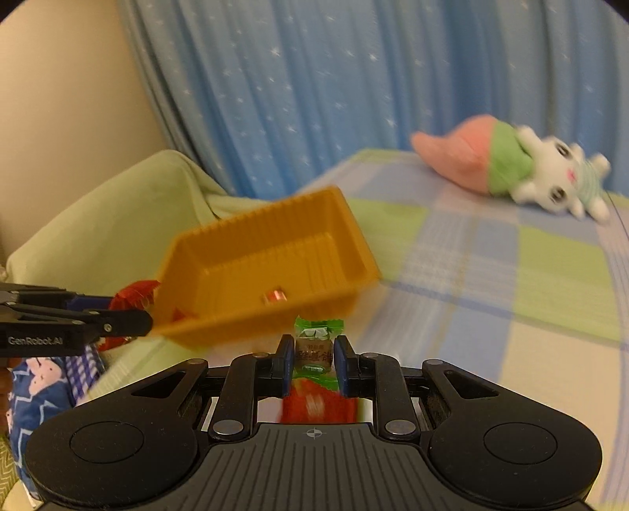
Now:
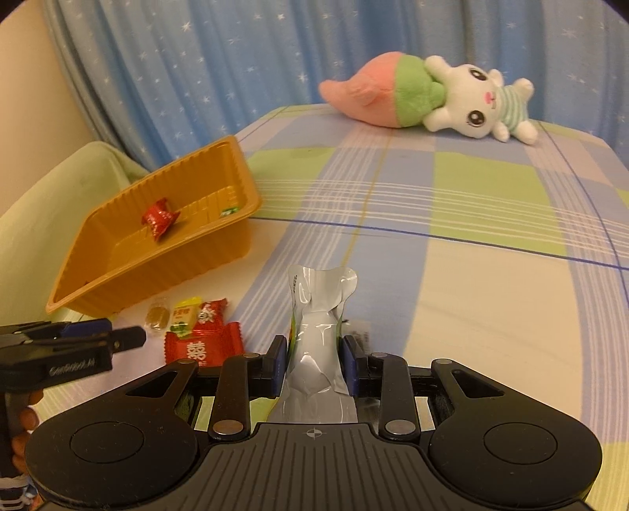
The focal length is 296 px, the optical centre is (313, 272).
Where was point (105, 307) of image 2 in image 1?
[199, 342]
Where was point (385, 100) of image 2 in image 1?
[479, 168]
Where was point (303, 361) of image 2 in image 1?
hidden
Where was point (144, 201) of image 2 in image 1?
[240, 236]
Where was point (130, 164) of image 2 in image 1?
[204, 177]
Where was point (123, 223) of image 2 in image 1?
[215, 253]
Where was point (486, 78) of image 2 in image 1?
[569, 153]
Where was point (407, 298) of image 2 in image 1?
[491, 374]
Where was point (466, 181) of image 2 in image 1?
[545, 261]
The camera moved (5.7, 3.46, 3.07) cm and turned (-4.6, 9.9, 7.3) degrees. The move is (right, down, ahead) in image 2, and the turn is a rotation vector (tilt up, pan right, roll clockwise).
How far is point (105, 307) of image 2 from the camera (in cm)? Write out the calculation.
Match in image 1: (199, 342)
Lens distortion: too large to triangulate
Depth by eye ≈ 26.9 cm
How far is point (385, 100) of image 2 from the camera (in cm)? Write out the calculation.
Match in image 1: (479, 168)
Lens distortion: too large to triangulate
Depth by eye ≈ 36.6 cm
